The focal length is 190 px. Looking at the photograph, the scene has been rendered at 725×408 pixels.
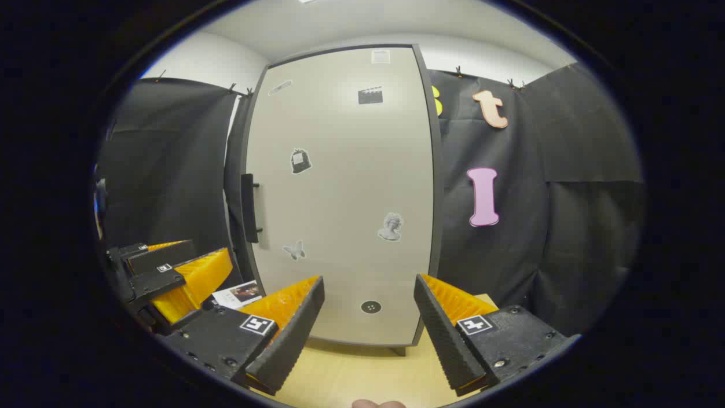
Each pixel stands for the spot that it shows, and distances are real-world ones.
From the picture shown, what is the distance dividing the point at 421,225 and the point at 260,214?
0.291 metres

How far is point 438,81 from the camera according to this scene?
2.404 feet

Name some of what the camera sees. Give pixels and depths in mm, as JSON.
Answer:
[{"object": "flat printed card", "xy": [237, 293], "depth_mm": 519}, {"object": "door", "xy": [343, 196], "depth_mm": 292}]

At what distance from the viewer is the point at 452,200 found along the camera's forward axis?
2.271ft

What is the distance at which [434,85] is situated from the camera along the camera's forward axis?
2.419ft

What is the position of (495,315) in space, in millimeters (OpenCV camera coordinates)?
(67, 64, 59)

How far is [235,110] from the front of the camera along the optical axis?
0.951m

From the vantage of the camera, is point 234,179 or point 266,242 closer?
point 266,242

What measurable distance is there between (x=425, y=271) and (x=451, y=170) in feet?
1.886

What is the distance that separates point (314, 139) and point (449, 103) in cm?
79.4

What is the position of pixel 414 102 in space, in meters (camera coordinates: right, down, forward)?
(0.086, -0.193, 0.258)

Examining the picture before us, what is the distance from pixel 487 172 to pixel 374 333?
2.542 ft

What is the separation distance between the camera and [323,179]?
29.5 cm

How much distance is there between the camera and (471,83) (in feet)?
2.272

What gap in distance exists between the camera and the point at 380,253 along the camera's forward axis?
0.290 metres

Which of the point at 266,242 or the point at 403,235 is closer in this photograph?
the point at 403,235

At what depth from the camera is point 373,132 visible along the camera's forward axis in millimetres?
276

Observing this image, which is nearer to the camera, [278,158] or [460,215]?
[278,158]
